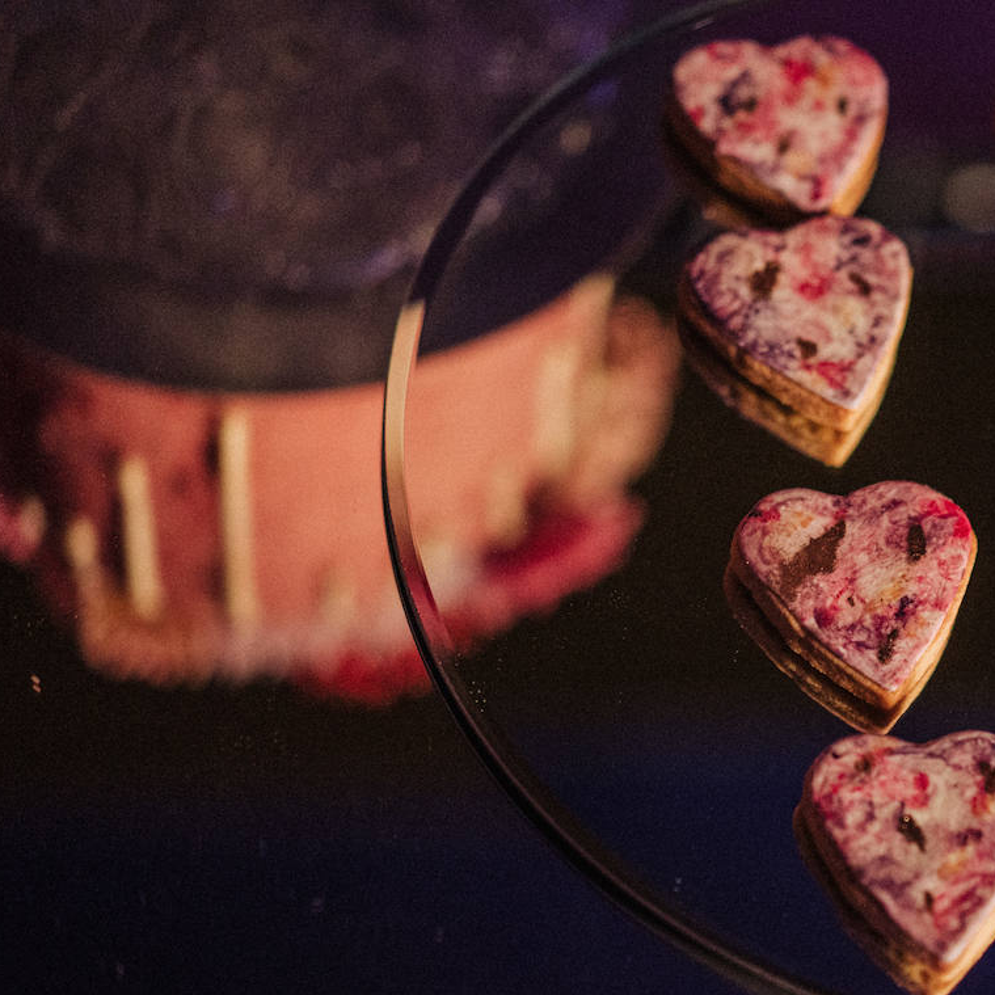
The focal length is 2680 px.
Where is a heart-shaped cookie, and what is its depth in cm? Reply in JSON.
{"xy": [926, 847], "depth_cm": 50.0}
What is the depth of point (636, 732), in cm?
52.1
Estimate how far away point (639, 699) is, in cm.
52.4
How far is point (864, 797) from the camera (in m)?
0.504
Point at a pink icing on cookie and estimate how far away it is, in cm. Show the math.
Position in the image: (864, 569)
Endpoints: (740, 525), (956, 603)
Size in the image = √((956 - 740)² + (603 - 525)²) = 230 px
Actual size ≈ 4.5 cm
Distance = focal length · actual size / size in the image = 2680 · 4.5 / 230 = 52.4 cm
